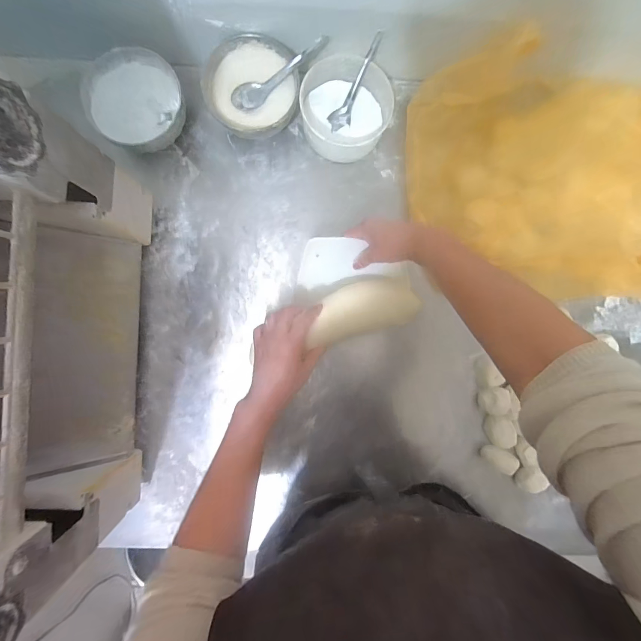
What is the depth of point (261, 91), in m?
0.471
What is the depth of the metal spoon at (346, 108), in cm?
50.4
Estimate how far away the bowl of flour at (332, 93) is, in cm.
51.2
